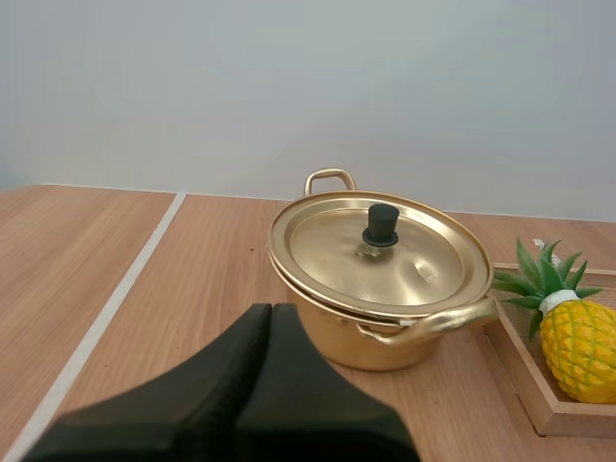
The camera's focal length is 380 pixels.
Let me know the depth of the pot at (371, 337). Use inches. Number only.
9.1

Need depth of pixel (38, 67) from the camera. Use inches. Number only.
15.8

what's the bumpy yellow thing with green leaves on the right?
a toy pineapple

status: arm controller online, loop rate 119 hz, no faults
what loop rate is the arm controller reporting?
119 hz

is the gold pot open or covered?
covered with its lid

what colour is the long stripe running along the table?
the stripe is white.

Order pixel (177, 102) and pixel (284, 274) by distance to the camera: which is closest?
pixel (284, 274)

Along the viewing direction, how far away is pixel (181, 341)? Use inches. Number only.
11.2

